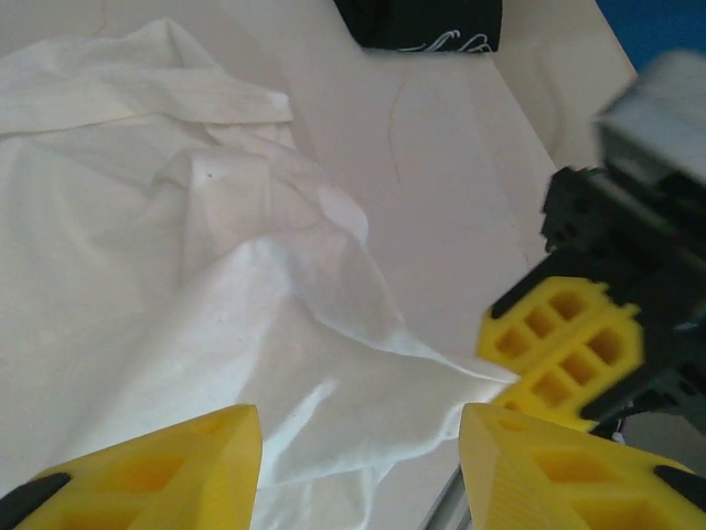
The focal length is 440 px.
Question: Of the right or left border of the picture, which does the cloth @ (241, 297) sit away from?
Answer: right

Question: Suppose a camera move to centre the cloth @ (241, 297) is too large. Which side of centre will the cloth @ (241, 297) end up on, left or right?
Answer: right

